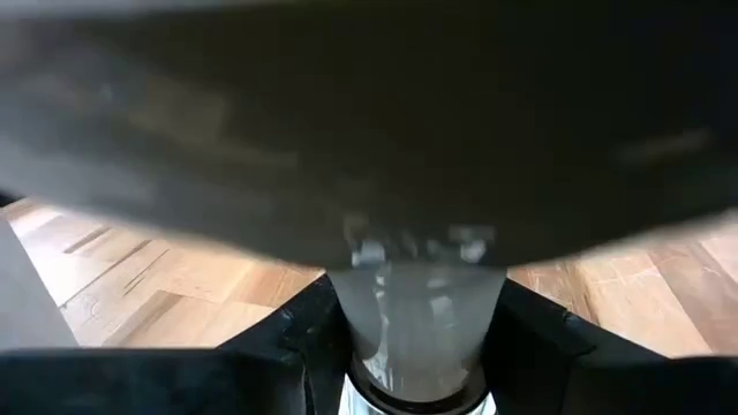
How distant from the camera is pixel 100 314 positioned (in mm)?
193

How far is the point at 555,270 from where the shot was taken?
0.221 metres

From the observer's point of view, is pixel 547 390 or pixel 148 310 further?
pixel 148 310

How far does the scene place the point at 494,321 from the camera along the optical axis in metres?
0.080

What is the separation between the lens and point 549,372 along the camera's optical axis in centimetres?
6.3

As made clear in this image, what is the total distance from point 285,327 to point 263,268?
0.543ft

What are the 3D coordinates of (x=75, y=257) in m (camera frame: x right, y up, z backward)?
(-0.185, -0.029, -0.230)

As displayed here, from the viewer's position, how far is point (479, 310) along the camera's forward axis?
0.233ft

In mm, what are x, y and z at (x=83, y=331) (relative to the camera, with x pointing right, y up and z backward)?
(-144, -60, -184)

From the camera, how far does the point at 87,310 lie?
0.640 feet

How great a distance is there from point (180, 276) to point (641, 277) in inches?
10.61

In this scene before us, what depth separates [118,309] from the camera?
19.6 cm

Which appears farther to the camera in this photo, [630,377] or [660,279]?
[660,279]

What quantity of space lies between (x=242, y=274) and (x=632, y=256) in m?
0.240

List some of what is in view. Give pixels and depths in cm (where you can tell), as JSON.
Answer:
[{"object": "lightbulb", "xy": [418, 317]}, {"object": "round silver socket", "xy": [409, 397], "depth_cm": 8.2}]

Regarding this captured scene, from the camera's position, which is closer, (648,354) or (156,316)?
(648,354)

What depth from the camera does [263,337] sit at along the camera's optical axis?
6.2cm

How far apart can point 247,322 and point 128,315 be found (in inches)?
2.48
